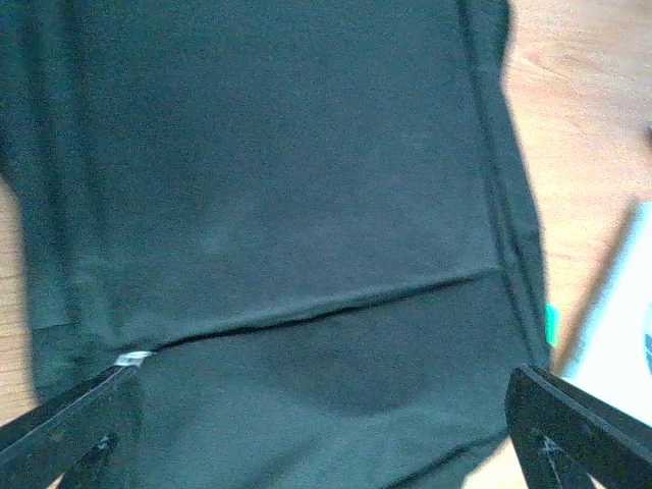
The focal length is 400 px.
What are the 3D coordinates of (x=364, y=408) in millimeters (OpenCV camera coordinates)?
(24, 92, 227)

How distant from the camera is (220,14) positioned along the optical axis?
0.706 ft

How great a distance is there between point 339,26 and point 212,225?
14.9 centimetres

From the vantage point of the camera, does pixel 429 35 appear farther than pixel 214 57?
Yes

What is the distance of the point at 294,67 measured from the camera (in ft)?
0.746

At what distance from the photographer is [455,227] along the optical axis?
27.4 centimetres

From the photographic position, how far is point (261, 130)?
0.703 feet

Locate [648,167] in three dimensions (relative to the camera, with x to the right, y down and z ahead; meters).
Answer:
(0.363, -0.088, 0.439)

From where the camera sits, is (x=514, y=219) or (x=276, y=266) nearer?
(x=276, y=266)

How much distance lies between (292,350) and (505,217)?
19.0cm

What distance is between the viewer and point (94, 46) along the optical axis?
0.192 metres

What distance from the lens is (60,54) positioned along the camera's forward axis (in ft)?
0.612

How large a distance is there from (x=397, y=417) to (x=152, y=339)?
14.4cm

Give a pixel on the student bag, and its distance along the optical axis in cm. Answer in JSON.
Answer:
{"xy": [284, 205], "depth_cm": 21.5}

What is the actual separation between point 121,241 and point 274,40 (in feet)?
0.456

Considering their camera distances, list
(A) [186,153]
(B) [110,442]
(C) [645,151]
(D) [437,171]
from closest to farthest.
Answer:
(B) [110,442] → (A) [186,153] → (D) [437,171] → (C) [645,151]

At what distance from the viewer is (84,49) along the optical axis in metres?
0.190

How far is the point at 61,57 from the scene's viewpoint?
0.187 meters
